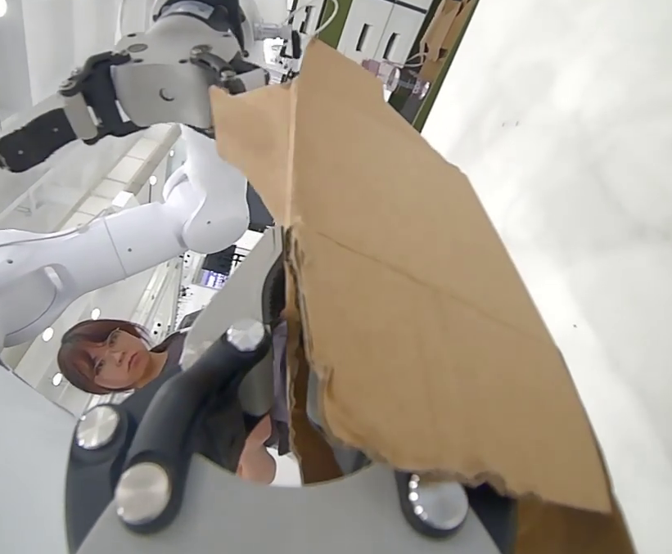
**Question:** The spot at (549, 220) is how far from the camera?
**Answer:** 30.6 cm

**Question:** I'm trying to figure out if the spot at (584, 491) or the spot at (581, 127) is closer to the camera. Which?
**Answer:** the spot at (584, 491)

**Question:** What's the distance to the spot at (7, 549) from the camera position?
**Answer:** 28.1 cm

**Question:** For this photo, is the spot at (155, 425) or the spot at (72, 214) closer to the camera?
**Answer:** the spot at (155, 425)

